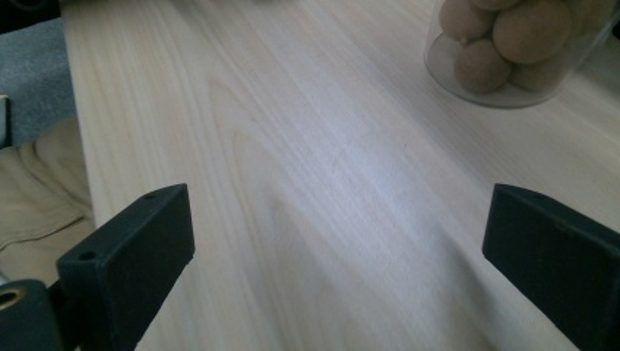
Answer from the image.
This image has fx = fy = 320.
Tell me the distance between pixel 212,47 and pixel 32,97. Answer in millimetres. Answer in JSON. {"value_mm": 1193}
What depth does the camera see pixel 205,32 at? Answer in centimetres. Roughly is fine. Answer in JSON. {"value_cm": 22}
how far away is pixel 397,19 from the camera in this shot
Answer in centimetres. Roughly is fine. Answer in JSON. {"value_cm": 20}
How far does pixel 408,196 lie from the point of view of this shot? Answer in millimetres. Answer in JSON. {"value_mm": 141}
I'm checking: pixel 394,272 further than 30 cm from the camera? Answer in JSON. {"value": false}
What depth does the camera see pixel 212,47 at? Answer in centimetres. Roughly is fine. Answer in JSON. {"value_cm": 21}
